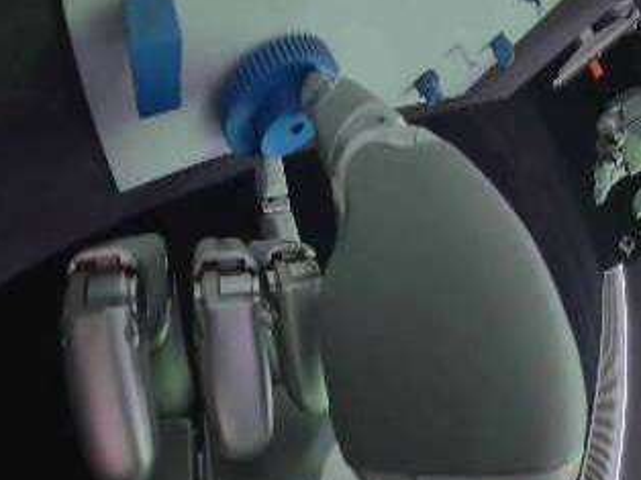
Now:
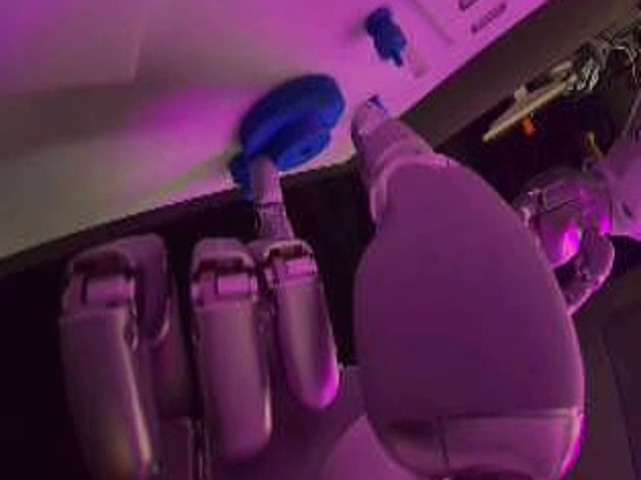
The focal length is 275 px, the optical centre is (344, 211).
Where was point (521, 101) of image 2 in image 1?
[588, 42]
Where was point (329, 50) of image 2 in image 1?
out of view
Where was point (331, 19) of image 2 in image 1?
out of view
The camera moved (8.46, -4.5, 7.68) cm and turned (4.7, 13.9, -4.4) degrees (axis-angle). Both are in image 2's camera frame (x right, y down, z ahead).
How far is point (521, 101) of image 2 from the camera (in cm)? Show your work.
Same point in image 1: (588, 42)
Lens distortion: too large to triangulate
Depth ≈ 121.5 cm
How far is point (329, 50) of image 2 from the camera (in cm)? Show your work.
Same point in image 1: out of view, so can't triangulate
Depth ≈ 11.6 cm
